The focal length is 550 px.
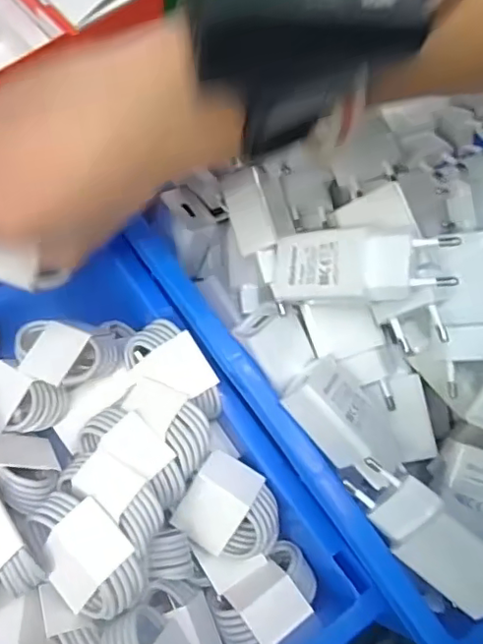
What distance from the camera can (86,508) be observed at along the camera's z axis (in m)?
0.267

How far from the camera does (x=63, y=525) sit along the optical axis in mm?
263

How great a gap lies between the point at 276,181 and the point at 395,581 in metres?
0.219

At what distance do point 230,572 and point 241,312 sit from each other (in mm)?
153

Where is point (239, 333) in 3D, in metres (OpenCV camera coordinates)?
(-0.004, 0.007, 0.310)

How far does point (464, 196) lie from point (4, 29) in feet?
1.271

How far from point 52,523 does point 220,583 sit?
11.2cm

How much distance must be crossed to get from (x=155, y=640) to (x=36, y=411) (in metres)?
0.138

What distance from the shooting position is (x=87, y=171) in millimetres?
218

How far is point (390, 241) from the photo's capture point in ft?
0.902

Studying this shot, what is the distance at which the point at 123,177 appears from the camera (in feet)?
0.739

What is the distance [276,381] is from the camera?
12.24 inches

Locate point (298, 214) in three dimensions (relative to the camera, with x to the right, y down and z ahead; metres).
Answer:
(0.030, -0.063, 0.340)

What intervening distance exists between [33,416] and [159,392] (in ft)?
0.256

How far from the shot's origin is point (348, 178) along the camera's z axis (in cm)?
33.3

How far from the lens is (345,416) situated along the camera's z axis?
291mm

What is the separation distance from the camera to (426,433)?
327 millimetres

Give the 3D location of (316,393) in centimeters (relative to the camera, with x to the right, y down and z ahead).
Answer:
(3.4, 3.6, 28.7)
